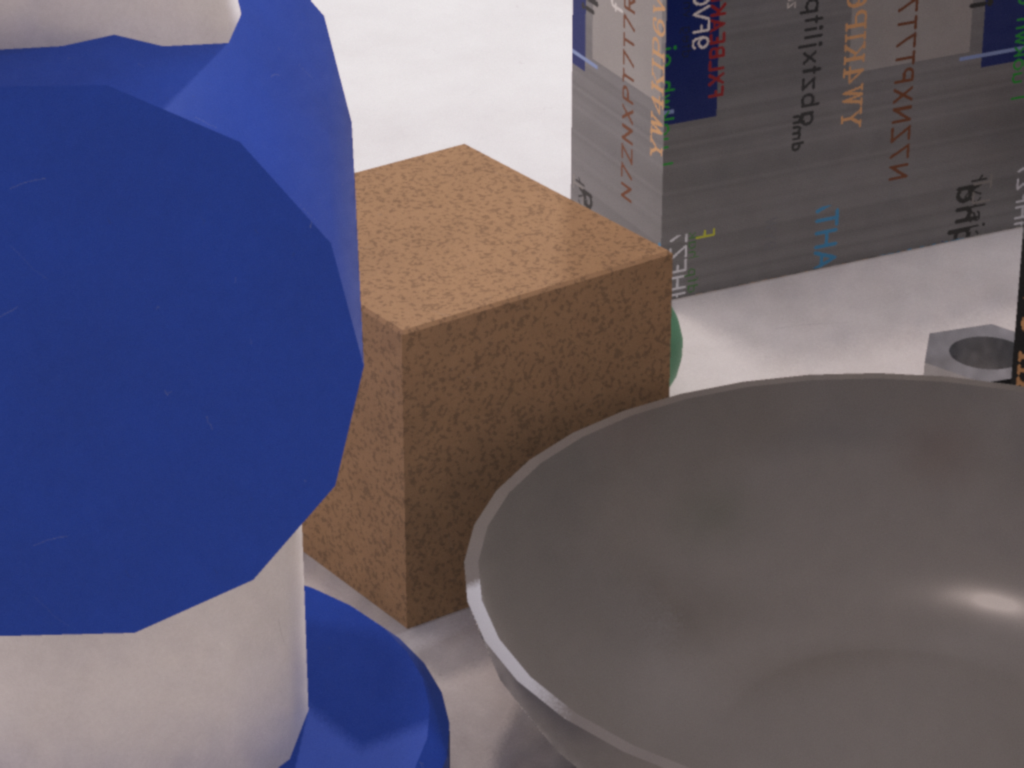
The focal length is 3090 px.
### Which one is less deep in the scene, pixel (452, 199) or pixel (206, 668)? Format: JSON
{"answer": "pixel (206, 668)"}

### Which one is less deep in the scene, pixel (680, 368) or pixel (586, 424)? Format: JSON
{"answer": "pixel (586, 424)"}

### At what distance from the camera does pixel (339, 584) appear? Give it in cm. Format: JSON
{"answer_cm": 74.5}

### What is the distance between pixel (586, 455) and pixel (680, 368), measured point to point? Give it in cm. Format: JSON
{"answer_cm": 14.4}

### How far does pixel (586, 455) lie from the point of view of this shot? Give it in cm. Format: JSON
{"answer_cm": 71.3}

